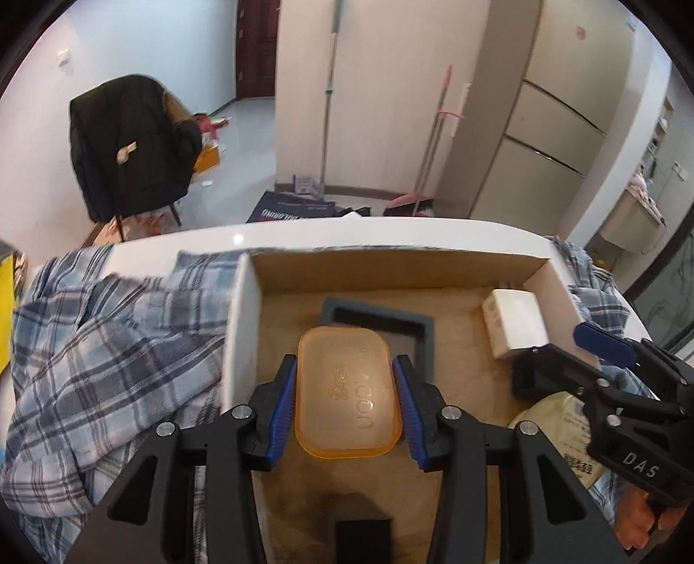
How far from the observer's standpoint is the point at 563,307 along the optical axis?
0.541 ft

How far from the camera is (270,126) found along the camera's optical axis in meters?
2.25

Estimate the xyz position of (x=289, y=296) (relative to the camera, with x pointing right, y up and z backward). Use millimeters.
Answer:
(-38, -2, -173)

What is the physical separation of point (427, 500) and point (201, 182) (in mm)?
1990

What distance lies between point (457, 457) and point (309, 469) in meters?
0.10

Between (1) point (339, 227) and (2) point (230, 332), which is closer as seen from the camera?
(2) point (230, 332)

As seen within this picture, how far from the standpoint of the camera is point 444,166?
1.32m

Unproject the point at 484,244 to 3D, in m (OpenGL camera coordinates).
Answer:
(0.147, 0.052, -0.256)

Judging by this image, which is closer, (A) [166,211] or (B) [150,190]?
(B) [150,190]

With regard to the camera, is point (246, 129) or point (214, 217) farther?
point (246, 129)

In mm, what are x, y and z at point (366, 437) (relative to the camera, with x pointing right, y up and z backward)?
(8, -56, -92)

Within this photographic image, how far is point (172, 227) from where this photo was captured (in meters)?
1.24

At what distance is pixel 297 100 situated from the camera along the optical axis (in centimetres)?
103.9

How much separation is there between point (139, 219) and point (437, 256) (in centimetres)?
174.5

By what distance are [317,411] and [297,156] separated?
146.1 centimetres

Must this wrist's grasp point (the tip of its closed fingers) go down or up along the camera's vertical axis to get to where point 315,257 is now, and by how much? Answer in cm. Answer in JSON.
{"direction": "up", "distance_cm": 5.5}

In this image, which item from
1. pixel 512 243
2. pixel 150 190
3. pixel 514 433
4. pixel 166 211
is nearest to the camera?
pixel 514 433

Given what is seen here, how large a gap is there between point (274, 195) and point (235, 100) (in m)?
2.96

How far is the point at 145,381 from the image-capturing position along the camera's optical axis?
4.93 inches

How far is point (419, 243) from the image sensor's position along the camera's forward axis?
0.789 ft

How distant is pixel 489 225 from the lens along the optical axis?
28.3 centimetres

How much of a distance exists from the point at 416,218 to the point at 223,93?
148.57 inches

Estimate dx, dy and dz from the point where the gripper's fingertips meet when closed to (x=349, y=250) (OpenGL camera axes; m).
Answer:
(0.002, 0.059, -0.023)

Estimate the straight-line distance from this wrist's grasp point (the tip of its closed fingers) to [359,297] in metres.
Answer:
0.06

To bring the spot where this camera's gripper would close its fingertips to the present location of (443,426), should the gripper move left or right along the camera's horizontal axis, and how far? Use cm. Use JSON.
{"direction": "right", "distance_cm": 2.9}

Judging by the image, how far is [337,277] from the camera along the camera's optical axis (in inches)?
6.67

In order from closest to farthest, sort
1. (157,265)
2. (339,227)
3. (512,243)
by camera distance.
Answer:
1. (157,265)
2. (339,227)
3. (512,243)
